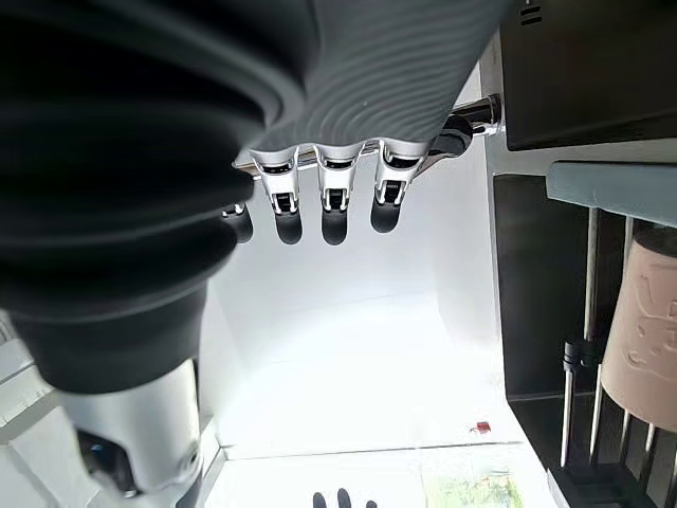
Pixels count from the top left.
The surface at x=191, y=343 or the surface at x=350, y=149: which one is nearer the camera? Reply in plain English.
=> The closer one is the surface at x=191, y=343.
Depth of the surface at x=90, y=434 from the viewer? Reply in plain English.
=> Depth: 6.5 cm.
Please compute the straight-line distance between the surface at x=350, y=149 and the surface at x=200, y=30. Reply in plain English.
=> That's roughly 6.6 cm.
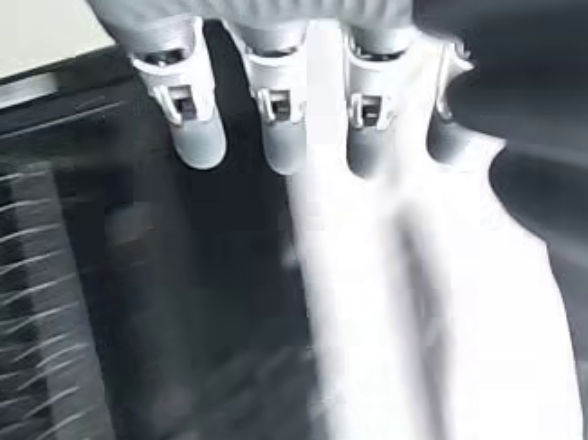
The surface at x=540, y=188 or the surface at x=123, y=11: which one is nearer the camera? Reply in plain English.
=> The closer one is the surface at x=540, y=188.
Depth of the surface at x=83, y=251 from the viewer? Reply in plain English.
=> Depth: 46.1 cm.
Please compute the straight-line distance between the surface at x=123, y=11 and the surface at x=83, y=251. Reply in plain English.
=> That's roughly 38.9 cm.
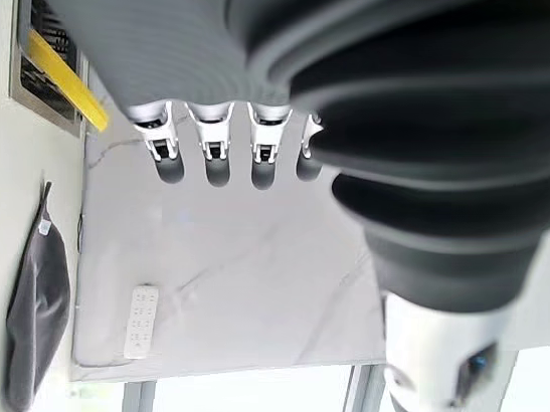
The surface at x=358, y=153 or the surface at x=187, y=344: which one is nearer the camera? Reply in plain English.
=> The closer one is the surface at x=358, y=153.
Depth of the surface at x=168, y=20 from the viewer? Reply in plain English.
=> Depth: 6.9 cm.
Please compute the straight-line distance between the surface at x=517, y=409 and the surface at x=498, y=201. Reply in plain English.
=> That's roughly 194.7 cm.
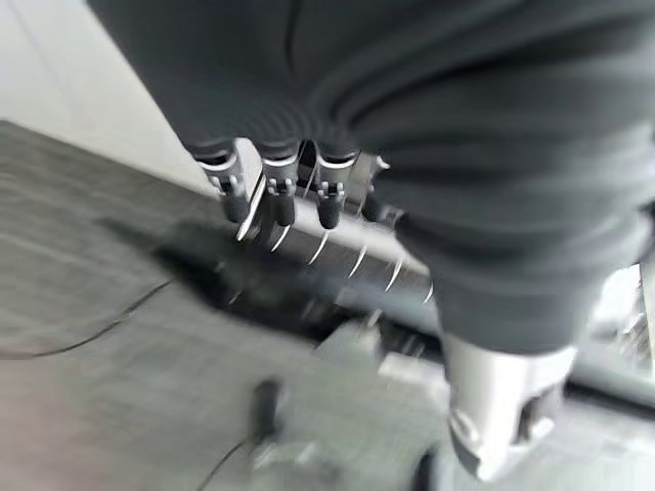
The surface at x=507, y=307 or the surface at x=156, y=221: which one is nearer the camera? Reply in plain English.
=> The closer one is the surface at x=507, y=307.
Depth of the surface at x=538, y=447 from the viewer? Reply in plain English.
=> Depth: 74.6 cm.
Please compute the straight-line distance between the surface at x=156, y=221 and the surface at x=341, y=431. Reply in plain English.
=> That's roughly 60.8 cm.
